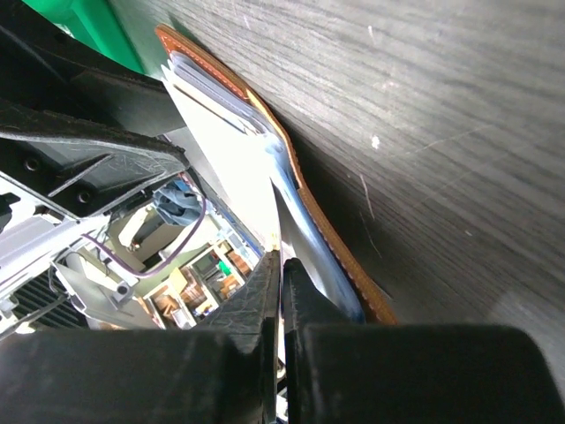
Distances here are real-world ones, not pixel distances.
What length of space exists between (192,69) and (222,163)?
0.052 meters

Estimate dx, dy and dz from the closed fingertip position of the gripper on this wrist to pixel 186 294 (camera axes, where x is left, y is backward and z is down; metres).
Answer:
(1.124, -4.357, 0.953)

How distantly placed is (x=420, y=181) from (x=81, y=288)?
3.443 ft

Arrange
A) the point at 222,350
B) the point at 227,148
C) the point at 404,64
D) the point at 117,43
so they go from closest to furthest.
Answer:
the point at 222,350
the point at 404,64
the point at 227,148
the point at 117,43

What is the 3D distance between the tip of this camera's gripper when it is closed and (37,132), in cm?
12.4

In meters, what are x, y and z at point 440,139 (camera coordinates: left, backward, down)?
(-0.026, -0.062, -0.012)

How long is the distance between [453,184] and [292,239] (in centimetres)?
7.5

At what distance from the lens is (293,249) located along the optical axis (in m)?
0.139

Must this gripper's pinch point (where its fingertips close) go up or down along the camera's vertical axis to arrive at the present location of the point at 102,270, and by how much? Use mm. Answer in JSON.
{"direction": "down", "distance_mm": 143}

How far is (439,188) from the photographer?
0.071m

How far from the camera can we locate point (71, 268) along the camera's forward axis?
0.983m

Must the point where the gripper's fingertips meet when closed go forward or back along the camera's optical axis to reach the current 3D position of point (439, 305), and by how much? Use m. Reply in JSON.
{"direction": "back", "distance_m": 0.042}

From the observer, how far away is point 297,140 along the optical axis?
4.67 inches

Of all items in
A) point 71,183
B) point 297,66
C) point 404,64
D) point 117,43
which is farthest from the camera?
point 117,43

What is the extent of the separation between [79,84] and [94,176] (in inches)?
1.90

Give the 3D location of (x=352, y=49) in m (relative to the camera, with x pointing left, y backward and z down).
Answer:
(-0.012, -0.067, -0.028)

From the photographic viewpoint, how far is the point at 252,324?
0.263 ft

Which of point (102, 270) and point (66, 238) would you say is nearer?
point (66, 238)

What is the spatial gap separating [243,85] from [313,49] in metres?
0.052

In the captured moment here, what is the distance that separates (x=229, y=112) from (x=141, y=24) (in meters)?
0.113

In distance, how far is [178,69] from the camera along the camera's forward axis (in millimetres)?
150

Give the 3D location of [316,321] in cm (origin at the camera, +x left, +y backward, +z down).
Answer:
(-0.7, -8.3, 2.4)

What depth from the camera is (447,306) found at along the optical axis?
0.103 m

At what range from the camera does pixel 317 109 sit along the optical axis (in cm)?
9.4

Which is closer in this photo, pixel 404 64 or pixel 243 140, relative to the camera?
pixel 404 64

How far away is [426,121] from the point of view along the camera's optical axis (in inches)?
2.45

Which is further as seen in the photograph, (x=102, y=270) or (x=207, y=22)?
(x=102, y=270)
